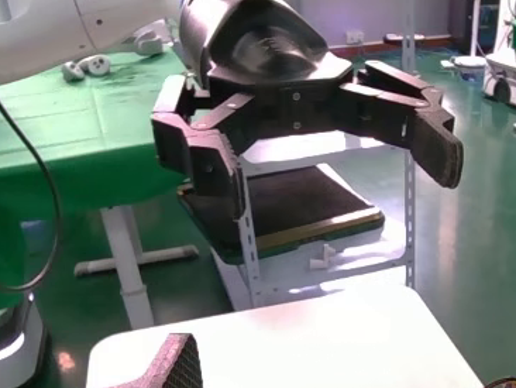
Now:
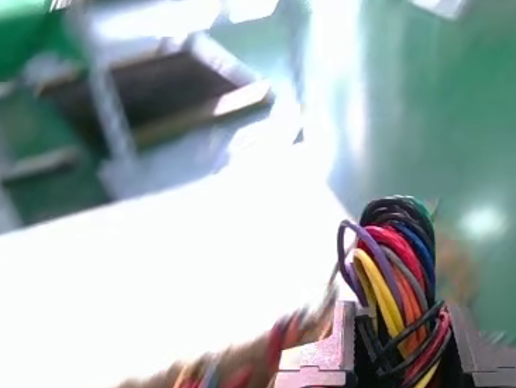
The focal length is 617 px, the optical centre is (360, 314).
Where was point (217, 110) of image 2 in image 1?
[332, 226]
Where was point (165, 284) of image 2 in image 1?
[291, 381]
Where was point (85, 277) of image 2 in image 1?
[222, 367]
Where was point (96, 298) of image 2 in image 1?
[231, 387]
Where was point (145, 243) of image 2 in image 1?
[275, 342]
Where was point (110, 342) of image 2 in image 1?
out of view
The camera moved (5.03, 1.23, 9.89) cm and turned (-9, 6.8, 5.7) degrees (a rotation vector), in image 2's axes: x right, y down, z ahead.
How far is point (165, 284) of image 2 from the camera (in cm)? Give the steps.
Match in image 1: (291, 381)
Lens distortion: small
Without the rotation = (291, 381) rotated by (9, -6.8, -5.7) degrees = (218, 295)
Parallax in x = 218 - 165 = 53 px
Pixels from centre = 218 - 360 = -142 px
Depth = (focal length * move right - pixels from centre * move ahead) / parallax = (617 * 5.03 - (-142) * 9.89) / 53 = (3103.51 - (-1404.38)) / 53 = 4507.89 / 53 = 85.1 cm
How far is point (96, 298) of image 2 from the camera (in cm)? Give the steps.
Match in image 1: (231, 387)
Lens distortion: small
Without the rotation = (231, 387) rotated by (9, -6.8, -5.7) degrees = (157, 307)
Parallax in x = 157 - 96 = 61 px
Pixels from centre = 157 - 360 = -203 px
Depth = (focal length * move right - pixels from centre * move ahead) / parallax = (617 * 5.03 - (-203) * 9.89) / 61 = (3103.51 - (-2007.67)) / 61 = 5111.18 / 61 = 83.8 cm
